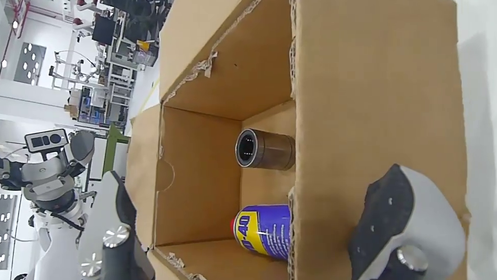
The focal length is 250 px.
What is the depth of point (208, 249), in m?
0.37
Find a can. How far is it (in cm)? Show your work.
Pixel: (260, 228)
Edges: (261, 205), (261, 254)
Size in the image = 254 − 205 = 49 px
True size ≈ 6.2 cm
Distance = focal length × true size / size in the image = 250 × 6.2 / 49 = 31.6 cm
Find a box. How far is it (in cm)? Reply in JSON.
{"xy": [276, 39], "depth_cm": 22.5}
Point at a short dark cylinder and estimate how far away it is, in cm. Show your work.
Pixel: (263, 149)
Edges: (264, 167), (266, 132)
Size in the image = √((266 − 264)² + (167 − 132)²) = 35 px
True size ≈ 4.8 cm
Distance = focal length × true size / size in the image = 250 × 4.8 / 35 = 34.3 cm
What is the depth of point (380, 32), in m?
0.14
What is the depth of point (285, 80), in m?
0.31
